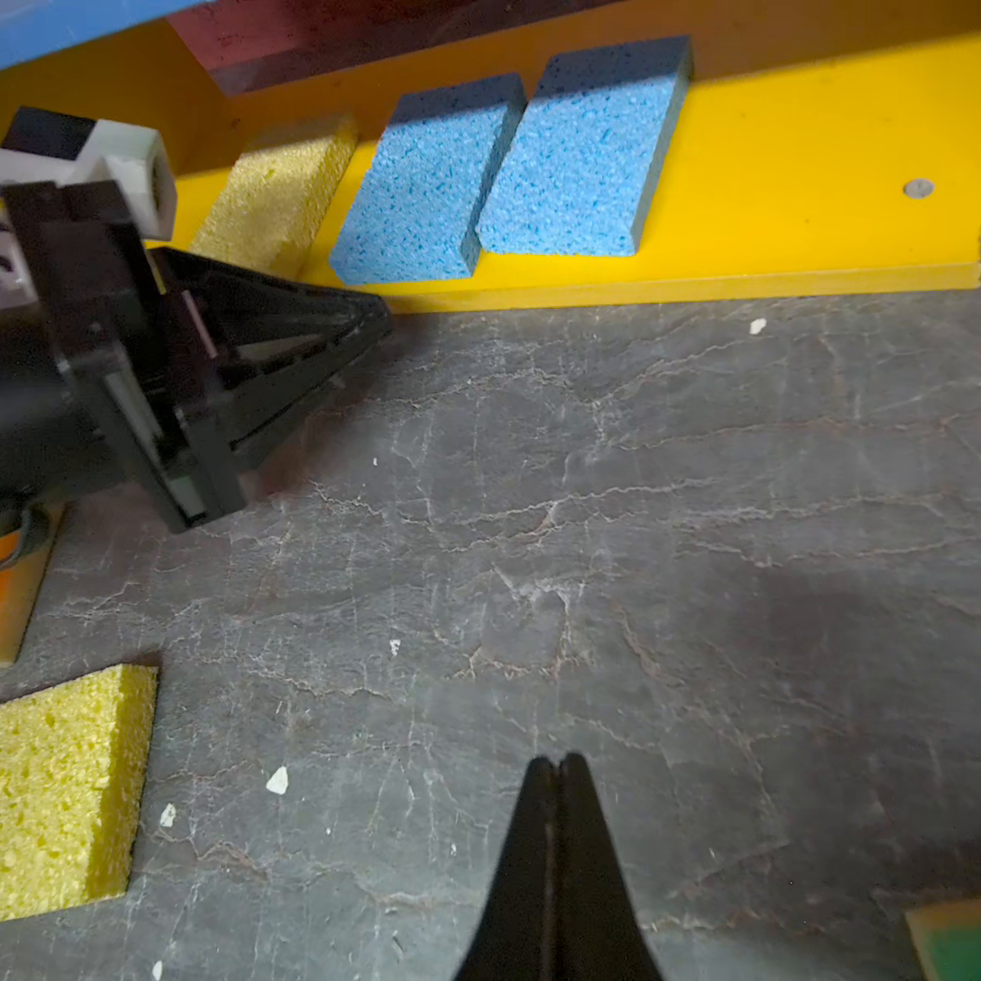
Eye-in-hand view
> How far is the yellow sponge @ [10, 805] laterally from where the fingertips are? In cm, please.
Left: 20.6 centimetres.
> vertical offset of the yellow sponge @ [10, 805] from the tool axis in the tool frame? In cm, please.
Down: 11.0 centimetres.
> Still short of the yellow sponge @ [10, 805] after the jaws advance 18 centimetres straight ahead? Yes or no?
No.
